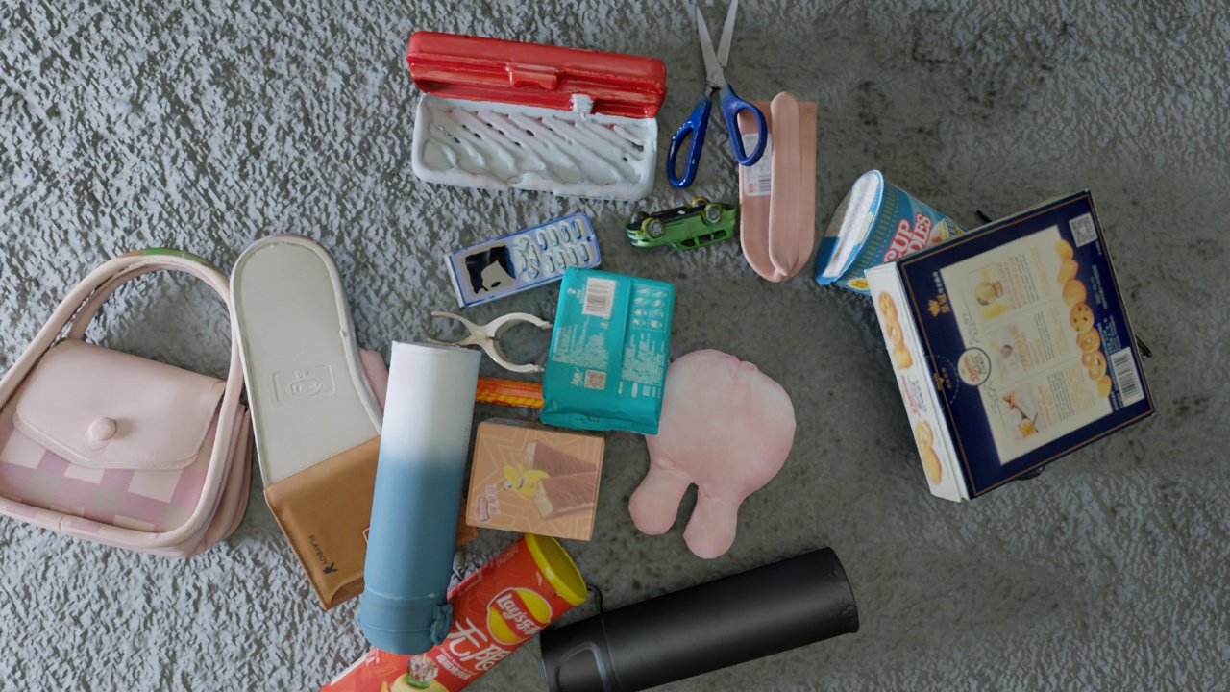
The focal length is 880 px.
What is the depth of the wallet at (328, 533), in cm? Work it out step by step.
Edges: (299, 470), (360, 593)
Real size across the line of sight ≈ 10.5 cm
Size in pixels = √((360 − 299)² + (593 − 470)²) = 137 px
Depth = focal length × real size ÷ size in pixels = 880 × 10.5 ÷ 137 = 67.4 cm
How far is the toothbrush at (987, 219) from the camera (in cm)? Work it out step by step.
Edges: (977, 209), (1152, 356)
Real size across the line of sight ≈ 19.2 cm
Size in pixels = √((1152 − 977)² + (356 − 209)²) = 229 px
Depth = focal length × real size ÷ size in pixels = 880 × 19.2 ÷ 229 = 73.8 cm
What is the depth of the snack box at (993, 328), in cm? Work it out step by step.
Edges: (966, 233), (1038, 471)
Real size across the line of sight ≈ 18.5 cm
Size in pixels = √((1038 − 966)² + (471 − 233)²) = 249 px
Depth = focal length × real size ÷ size in pixels = 880 × 18.5 ÷ 249 = 65.4 cm
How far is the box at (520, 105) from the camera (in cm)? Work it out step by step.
Edges: (406, 61), (666, 92)
Real size across the line of sight ≈ 20.6 cm
Size in pixels = √((666 − 406)² + (92 − 61)²) = 262 px
Depth = focal length × real size ÷ size in pixels = 880 × 20.6 ÷ 262 = 69.2 cm
